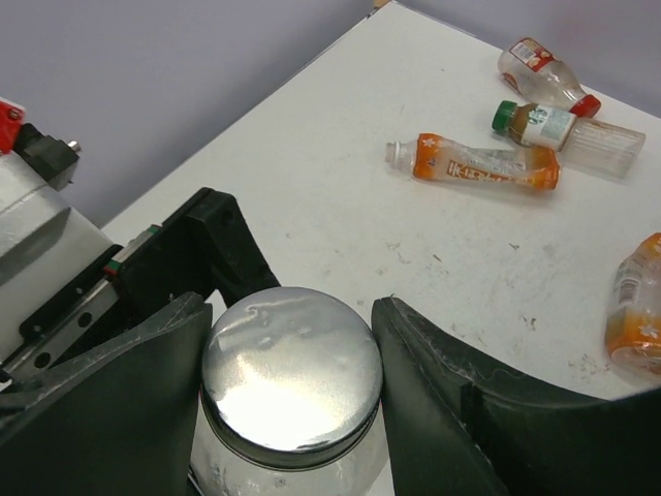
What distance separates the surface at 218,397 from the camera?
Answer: 0.113 m.
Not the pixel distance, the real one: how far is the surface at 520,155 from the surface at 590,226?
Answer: 0.119 m.
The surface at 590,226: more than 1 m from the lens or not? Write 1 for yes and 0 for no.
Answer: 0
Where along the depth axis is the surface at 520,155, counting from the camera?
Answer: 0.582 m.
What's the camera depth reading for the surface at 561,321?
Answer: 0.504 m.
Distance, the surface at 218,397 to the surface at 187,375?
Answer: 0.010 m.
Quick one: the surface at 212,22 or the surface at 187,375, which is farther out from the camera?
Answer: The surface at 212,22.
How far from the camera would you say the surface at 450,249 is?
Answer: 0.563 m.
